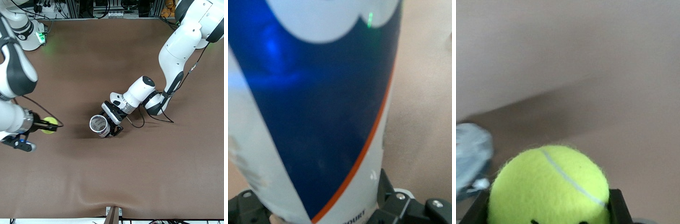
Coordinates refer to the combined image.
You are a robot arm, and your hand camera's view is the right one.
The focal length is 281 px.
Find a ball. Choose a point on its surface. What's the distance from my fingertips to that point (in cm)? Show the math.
Where the fingertips would meet: at (550, 200), depth ≈ 16.4 cm
Ball: at (549, 210), depth ≈ 11.9 cm
Ahead = object depth − fingertip depth = 11.9 − 16.4 = -4.5 cm
Right of the fingertips ≈ 0.2 cm
Down from the fingertips ≈ -1.2 cm
Total distance = √(ahead² + right² + down²) = √((-4.5)² + 0.2² + (-1.2)²) = 4.7 cm
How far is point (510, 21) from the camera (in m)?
0.374
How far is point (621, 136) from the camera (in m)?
0.412
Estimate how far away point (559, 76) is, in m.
0.392
